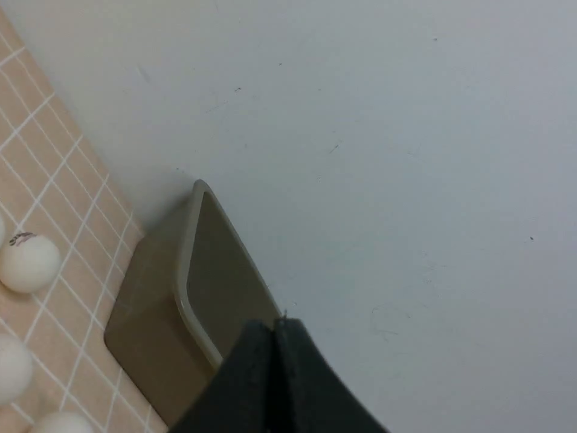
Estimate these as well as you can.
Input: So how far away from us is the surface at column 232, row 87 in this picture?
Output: It's roughly 0.545 metres from the lens.
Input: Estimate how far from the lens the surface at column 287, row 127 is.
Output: Around 0.568 metres.
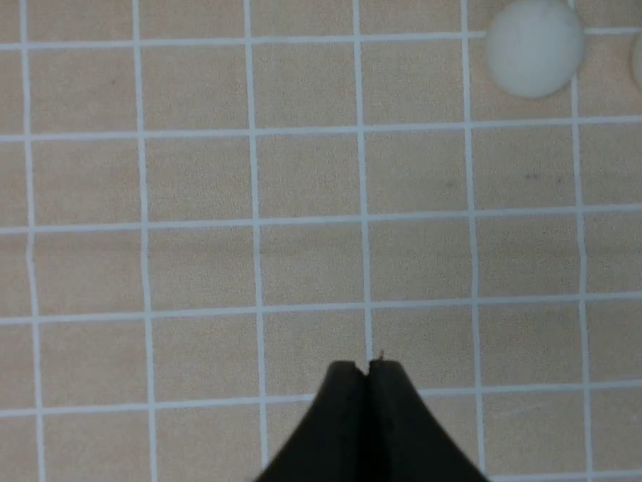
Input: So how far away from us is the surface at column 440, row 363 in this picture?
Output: It's roughly 0.280 metres from the lens.
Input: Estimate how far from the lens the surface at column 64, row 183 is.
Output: Around 0.282 metres.
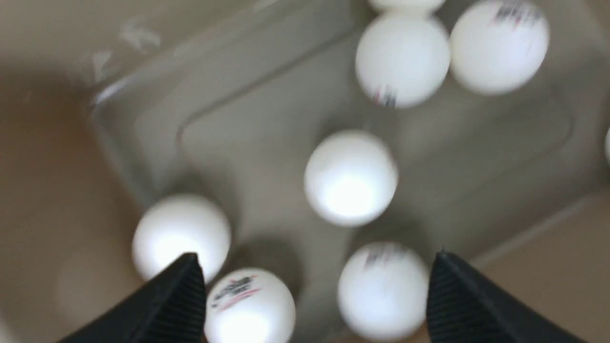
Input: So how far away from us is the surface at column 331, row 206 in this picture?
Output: It's roughly 0.174 metres from the lens.
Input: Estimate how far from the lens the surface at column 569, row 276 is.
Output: Around 0.172 metres.
